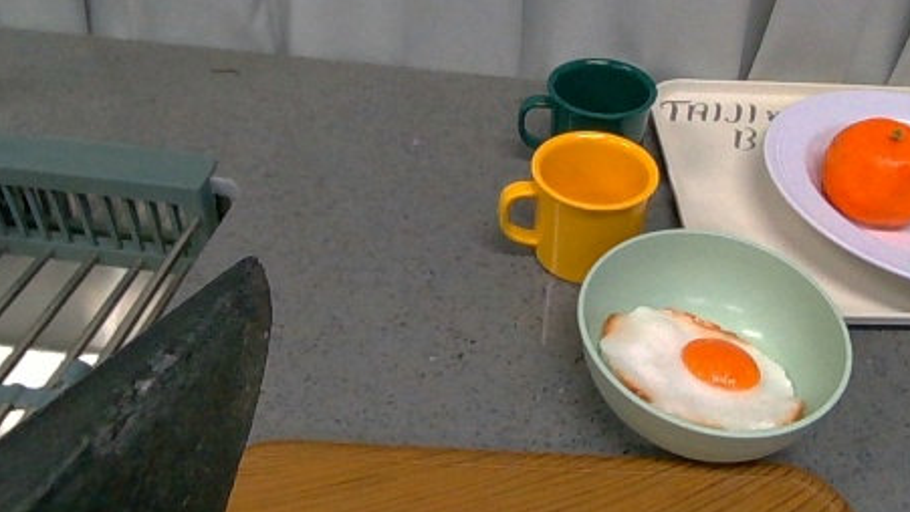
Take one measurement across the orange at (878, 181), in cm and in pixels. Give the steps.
Physical size ~ 7.2 cm
Endpoints: (864, 224), (899, 121)
Apparent size = sqrt((899 - 864)**2 + (224 - 121)**2) = 109 px
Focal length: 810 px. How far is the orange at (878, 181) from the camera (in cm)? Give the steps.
Distance = focal length * physical size / apparent size = 810 * 7.2 / 109 = 53.5 cm
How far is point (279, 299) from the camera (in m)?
0.470
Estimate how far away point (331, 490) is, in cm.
35.5
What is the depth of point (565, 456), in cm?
37.6
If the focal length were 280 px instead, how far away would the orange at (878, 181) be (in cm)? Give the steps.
Distance = focal length * physical size / apparent size = 280 * 7.2 / 109 = 18.5 cm
